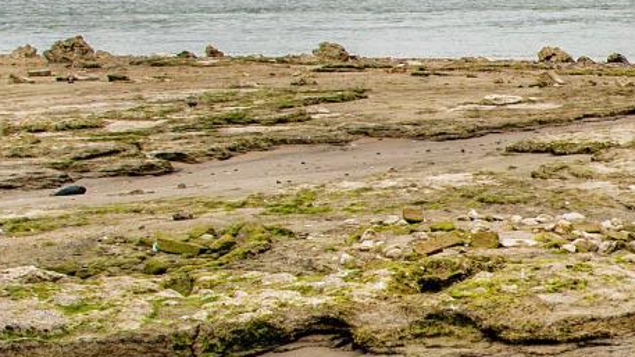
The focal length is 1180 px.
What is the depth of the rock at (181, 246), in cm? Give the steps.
Edges: (151, 244), (205, 250)
Real size ≈ 35.0 cm
Size in pixels = √((205 - 151)² + (250 - 244)²) = 54 px
Distance = focal length · real size / size in pixels = 1180 · 35.0 / 54 = 764.8 cm
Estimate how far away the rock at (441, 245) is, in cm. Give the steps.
Edges: (413, 252), (463, 236)
Real size ≈ 32.9 cm
Size in pixels = √((463 - 413)² + (252 - 236)²) = 52 px
Distance = focal length · real size / size in pixels = 1180 · 32.9 / 52 = 746.6 cm
